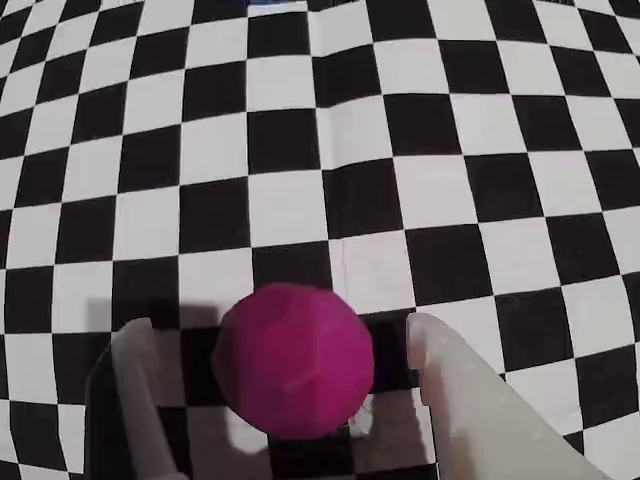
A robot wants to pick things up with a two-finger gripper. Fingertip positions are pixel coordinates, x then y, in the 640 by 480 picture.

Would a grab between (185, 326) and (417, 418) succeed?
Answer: Yes

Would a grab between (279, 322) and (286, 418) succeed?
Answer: No

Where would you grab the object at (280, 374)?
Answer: [[210, 439], [389, 288]]

